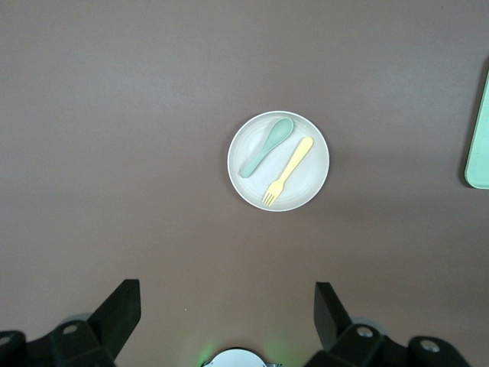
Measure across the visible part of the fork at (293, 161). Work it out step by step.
Real span ≈ 16.3 cm
Edges: (265, 204), (310, 137)
Span in pixels = √((310 - 265)² + (204 - 137)²) = 81 px
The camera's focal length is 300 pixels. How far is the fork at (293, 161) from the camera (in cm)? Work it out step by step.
Distance from the camera = focal length · real span / span in pixels = 300 · 16.3 / 81 = 60.4 cm
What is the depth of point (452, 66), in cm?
55.4
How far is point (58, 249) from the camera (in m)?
0.67
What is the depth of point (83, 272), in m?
0.68
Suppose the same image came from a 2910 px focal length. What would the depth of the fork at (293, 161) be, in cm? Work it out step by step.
Distance from the camera = focal length · real span / span in pixels = 2910 · 16.3 / 81 = 585.6 cm
